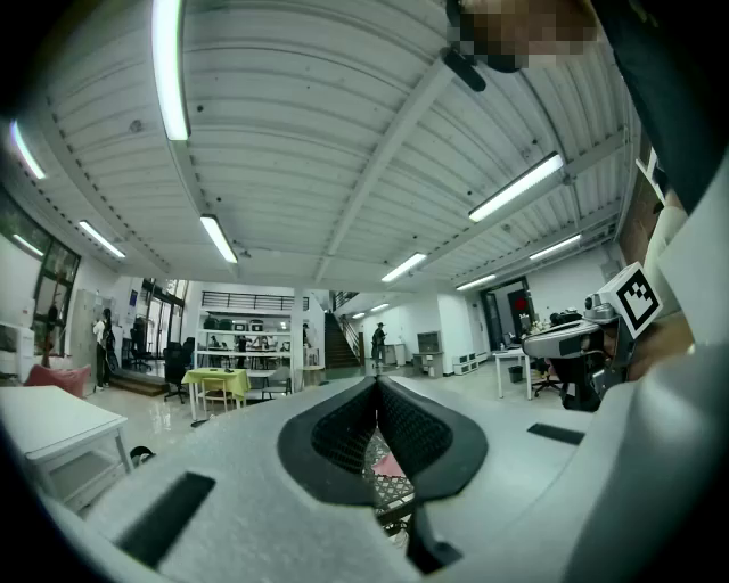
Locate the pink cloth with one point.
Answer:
(390, 466)

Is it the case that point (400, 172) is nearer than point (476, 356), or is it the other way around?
point (400, 172)

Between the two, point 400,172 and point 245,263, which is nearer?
point 400,172

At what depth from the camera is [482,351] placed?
16.538ft

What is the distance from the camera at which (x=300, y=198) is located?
186.6 cm

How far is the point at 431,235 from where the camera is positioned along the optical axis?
2864mm

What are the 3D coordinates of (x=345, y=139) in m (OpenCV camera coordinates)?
(-0.235, -1.370, 1.248)

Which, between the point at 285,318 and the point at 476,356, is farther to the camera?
the point at 476,356

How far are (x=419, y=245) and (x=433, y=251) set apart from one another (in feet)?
1.457

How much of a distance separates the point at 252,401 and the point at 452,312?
5.408m

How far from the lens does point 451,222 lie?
2.525 meters

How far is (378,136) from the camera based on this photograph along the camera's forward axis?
4.063 ft

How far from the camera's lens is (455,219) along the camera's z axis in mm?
2442

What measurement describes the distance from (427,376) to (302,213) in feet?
15.745

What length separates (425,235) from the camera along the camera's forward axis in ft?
9.416

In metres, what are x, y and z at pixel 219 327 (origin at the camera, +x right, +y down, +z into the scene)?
(-3.023, 0.715, 2.735)

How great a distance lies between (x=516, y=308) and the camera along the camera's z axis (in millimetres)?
4894

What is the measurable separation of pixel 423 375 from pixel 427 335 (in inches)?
46.54
